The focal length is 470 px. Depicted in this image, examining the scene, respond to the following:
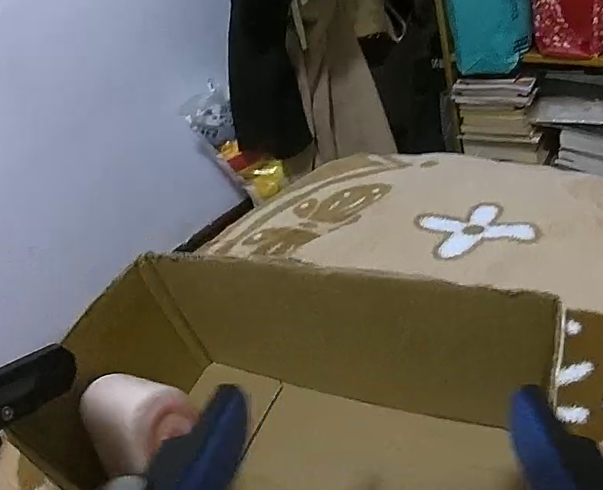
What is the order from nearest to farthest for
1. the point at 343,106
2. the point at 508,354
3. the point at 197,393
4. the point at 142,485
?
the point at 142,485 → the point at 508,354 → the point at 197,393 → the point at 343,106

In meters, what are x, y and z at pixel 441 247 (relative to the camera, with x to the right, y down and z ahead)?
(0.120, 0.002, 0.396)

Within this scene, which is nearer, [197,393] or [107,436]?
[107,436]

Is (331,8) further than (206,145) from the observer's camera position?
No

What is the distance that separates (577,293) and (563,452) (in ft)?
0.903

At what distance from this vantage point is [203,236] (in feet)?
4.630

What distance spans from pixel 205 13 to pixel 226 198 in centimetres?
56.0

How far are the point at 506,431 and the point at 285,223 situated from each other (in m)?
0.361

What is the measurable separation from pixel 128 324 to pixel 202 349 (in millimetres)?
70

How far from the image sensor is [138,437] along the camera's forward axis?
213 mm

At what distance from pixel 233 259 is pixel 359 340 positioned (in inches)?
3.13

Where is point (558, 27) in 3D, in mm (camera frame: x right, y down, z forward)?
(535, -487, 835)

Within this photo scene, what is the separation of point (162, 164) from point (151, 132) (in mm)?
98

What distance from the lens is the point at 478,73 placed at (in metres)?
1.012

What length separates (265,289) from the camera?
253 millimetres

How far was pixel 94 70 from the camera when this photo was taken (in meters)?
1.060

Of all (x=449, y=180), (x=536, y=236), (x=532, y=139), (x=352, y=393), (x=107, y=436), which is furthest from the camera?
(x=532, y=139)

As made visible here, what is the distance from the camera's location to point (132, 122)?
1.162 metres

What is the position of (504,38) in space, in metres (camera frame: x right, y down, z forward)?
(0.428, -0.463, 0.899)

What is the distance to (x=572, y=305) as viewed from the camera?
0.295m

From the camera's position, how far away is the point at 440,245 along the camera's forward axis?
0.399m

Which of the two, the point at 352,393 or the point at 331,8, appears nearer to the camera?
the point at 352,393

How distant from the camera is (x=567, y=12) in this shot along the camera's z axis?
31.65 inches
